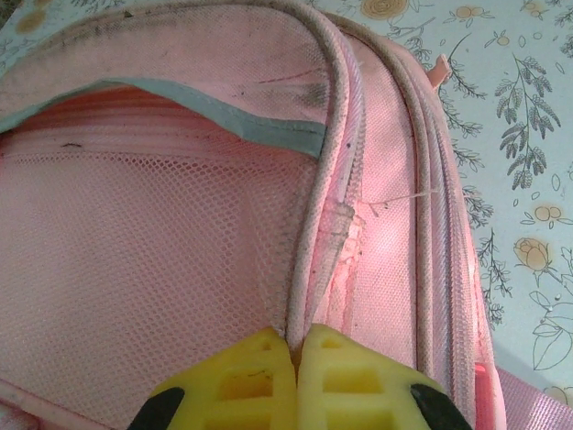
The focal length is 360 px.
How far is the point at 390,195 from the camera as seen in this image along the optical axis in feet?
0.374

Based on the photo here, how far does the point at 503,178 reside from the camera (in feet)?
0.711

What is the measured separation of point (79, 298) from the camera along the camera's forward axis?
0.397 ft

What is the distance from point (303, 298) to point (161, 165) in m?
0.069

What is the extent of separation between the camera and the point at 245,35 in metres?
0.118

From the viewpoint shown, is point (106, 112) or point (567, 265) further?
point (567, 265)

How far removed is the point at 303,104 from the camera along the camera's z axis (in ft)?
0.328

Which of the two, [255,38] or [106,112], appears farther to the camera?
[106,112]

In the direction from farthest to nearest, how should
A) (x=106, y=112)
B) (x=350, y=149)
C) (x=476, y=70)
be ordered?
1. (x=476, y=70)
2. (x=106, y=112)
3. (x=350, y=149)

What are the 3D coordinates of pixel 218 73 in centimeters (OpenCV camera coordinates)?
(-2.3, -4.8, 12.0)

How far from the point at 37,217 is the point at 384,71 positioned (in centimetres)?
14.1

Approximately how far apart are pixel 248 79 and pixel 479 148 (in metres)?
0.179

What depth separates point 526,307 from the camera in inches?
7.29

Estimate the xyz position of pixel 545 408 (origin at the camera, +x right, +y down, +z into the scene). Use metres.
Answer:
(0.116, 0.087, 0.157)

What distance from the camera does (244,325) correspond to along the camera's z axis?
10.0cm

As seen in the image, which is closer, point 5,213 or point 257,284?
point 257,284

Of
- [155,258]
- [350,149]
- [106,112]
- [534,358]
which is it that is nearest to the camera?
[350,149]

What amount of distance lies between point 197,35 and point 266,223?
0.077 metres

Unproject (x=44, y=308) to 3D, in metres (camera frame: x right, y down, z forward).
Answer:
(-0.085, 0.033, 0.125)

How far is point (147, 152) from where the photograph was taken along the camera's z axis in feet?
0.411

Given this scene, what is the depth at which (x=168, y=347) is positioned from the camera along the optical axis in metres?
0.106

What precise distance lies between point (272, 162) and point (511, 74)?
23.1 cm

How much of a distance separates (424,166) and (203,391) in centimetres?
9.1
